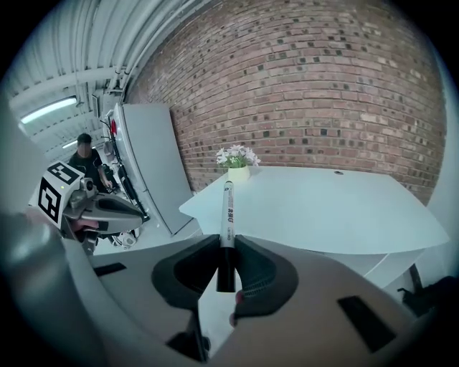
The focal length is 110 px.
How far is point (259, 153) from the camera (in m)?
0.814
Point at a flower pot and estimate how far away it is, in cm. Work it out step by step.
Pixel: (237, 175)
Edges: (228, 175), (249, 173)
Span in the image = √((249 − 228)² + (175 − 173)²) = 21 px
Physical span ≈ 12.4 cm
Distance from the camera = focal length × physical span ÷ span in the image = 110 × 12.4 ÷ 21 = 65.0 cm
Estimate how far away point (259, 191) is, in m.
0.492
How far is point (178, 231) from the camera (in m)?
1.302
